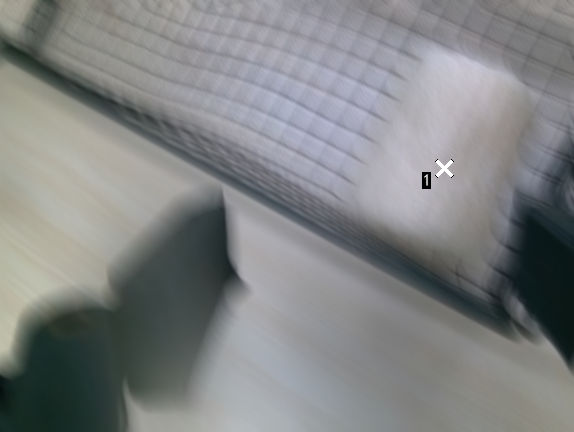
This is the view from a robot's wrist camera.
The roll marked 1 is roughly 0.058m across.
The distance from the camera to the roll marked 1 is 0.156m.
